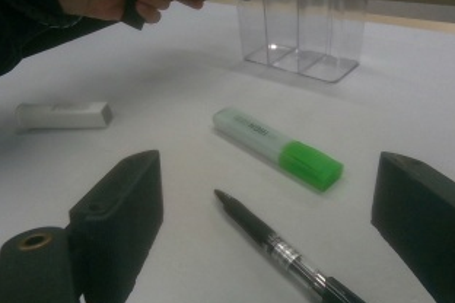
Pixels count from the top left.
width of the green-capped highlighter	0.023m
